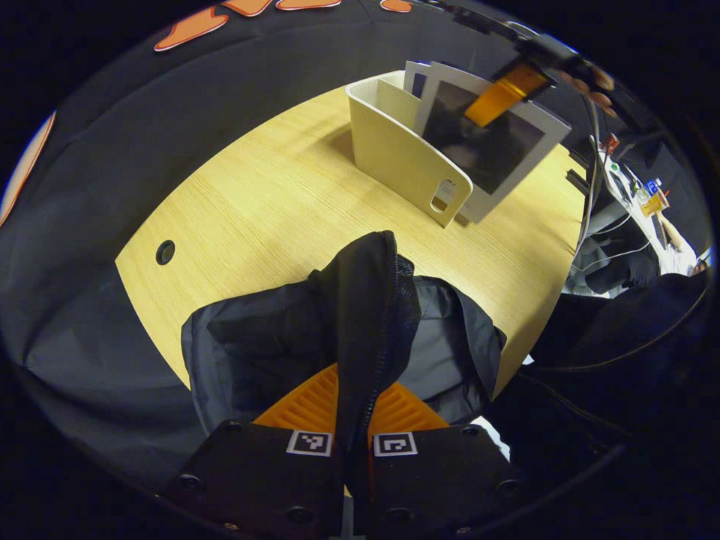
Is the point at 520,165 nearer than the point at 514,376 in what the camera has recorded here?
Yes

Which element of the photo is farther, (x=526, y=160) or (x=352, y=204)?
(x=352, y=204)

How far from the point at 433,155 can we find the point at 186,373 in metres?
0.53

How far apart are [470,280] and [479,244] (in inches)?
2.95

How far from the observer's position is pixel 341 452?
63mm

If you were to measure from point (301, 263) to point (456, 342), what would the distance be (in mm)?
262

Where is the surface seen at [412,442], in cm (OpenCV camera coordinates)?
(1.9, 6.7, 6.1)

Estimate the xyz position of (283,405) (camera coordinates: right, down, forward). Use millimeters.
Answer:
(-34, 69, 88)

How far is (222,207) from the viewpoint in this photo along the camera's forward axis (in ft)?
1.27

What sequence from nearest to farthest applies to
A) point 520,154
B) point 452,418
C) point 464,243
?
point 520,154, point 452,418, point 464,243

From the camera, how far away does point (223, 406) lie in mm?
245

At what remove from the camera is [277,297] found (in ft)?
1.00

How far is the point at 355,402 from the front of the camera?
9.2cm

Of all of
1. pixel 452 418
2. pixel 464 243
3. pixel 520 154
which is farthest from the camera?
pixel 464 243

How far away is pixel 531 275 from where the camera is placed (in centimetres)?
35.8

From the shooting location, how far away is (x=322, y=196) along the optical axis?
0.39m

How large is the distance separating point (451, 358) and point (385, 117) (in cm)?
36.4

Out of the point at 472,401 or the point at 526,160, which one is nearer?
the point at 526,160

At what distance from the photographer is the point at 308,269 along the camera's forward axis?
35.1 cm

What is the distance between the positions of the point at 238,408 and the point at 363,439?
284 millimetres

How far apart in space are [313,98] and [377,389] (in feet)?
2.34

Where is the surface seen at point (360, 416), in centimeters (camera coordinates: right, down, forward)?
(0.1, 7.0, 8.4)

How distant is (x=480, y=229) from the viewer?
37.9 cm
